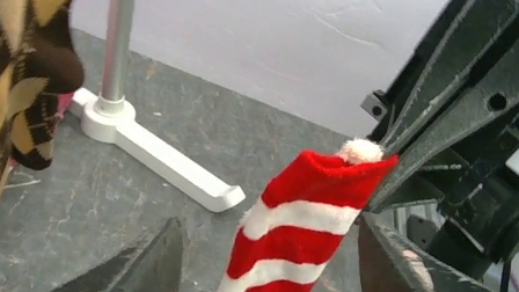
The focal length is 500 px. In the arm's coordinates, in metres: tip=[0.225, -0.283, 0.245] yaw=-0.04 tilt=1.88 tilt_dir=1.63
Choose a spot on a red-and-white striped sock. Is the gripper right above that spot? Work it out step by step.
Red-and-white striped sock: at (297, 224)
Going straight down, the gripper lands: below the image
Offset right in the image ~ 0.013 m
Offset up in the image ~ 0.019 m
Image right, in the arm's axes = (cos(yaw), sin(yaw)) = (cos(-0.04), sin(-0.04)) = (0.999, -0.040)
Image up, in the arm's axes = (-sin(yaw), cos(yaw)) = (0.040, 0.999)
Move = offset right * image right + offset up * image up = 0.013 * (0.999, -0.040) + 0.019 * (0.040, 0.999) = (0.014, 0.018) m
New position = tip + move = (0.225, -0.283) + (0.014, 0.018) = (0.239, -0.265) m
Length of the move = sqrt(0.014**2 + 0.018**2) = 0.023 m
Lined up (within 0.02 m)? 0.023 >= 0.02, so no
